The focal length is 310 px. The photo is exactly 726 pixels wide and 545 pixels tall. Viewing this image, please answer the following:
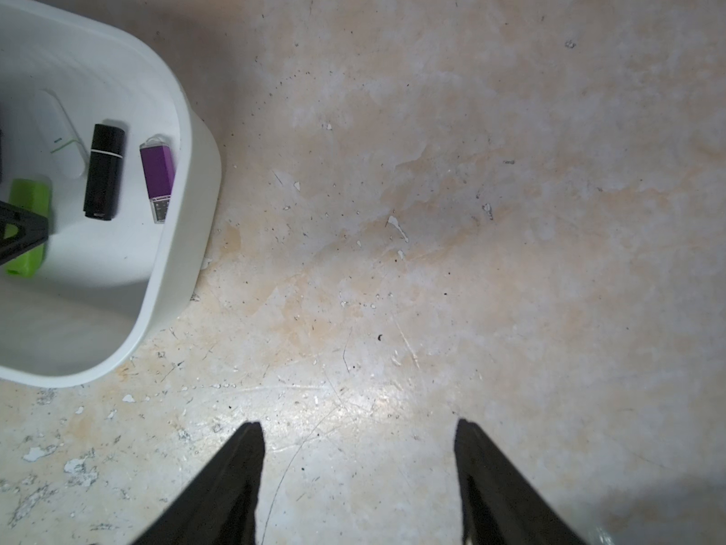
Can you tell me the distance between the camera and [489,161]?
0.707 feet

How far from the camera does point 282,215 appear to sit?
0.207 m

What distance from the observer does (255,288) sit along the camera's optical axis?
0.682ft

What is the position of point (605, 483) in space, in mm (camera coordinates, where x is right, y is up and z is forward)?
(174, -142, 233)

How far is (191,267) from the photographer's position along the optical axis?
178 millimetres

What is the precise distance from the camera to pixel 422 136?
21.1cm

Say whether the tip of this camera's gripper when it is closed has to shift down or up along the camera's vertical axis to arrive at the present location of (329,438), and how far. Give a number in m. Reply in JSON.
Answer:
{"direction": "down", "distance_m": 0.060}

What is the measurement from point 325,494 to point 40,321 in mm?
211

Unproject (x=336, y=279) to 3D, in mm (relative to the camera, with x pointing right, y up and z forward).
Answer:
(-19, -4, 212)

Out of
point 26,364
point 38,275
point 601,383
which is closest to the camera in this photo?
point 26,364

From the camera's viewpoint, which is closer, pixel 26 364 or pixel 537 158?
pixel 26 364

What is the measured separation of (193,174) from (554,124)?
23.2 cm

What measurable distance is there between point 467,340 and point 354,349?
0.080 metres

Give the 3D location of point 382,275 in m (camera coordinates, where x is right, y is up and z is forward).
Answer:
(0.013, -0.002, 0.214)

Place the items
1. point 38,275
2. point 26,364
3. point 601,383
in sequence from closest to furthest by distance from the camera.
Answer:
point 26,364 → point 38,275 → point 601,383

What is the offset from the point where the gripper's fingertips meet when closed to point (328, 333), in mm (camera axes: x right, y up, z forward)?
(-19, 10, 118)

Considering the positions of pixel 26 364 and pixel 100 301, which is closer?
pixel 26 364

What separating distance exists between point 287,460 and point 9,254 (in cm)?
20.8

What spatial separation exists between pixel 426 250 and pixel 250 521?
0.170 metres

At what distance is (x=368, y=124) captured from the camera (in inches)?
8.18

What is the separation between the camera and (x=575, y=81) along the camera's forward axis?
21.7 centimetres

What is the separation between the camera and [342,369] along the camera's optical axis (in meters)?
0.215

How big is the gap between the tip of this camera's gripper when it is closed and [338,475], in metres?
0.151

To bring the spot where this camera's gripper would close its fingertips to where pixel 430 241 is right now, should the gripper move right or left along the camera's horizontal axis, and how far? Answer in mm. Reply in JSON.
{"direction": "right", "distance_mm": 51}

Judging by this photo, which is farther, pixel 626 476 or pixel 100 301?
pixel 626 476

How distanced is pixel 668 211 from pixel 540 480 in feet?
0.653

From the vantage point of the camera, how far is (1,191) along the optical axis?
18.9 centimetres
